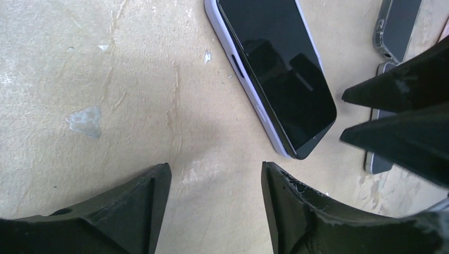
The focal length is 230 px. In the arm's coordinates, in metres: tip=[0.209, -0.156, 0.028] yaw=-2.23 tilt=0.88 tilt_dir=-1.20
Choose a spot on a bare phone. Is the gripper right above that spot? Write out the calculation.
Bare phone: pixel (400, 10)
Going straight down, the gripper lands at: (201, 160)
Offset right in the image ≈ 0.264 m
Offset up in the image ≈ 0.158 m
Image right, in the arm's axes = (cos(yaw), sin(yaw)) = (cos(-2.23), sin(-2.23)) = (-0.612, -0.790)
Image up, in the arm's axes = (-sin(yaw), cos(yaw)) = (0.790, -0.612)
Move = offset right * image right + offset up * image up = 0.264 * (-0.612, -0.790) + 0.158 * (0.790, -0.612) = (-0.037, -0.305) m
New position = tip + move = (0.209, -0.156) + (-0.037, -0.305) = (0.172, -0.461) m
Distance to move = sqrt((-0.037)^2 + (-0.305)^2) = 0.307 m
Lined up (within 0.02 m)? 0.307 >= 0.02, so no
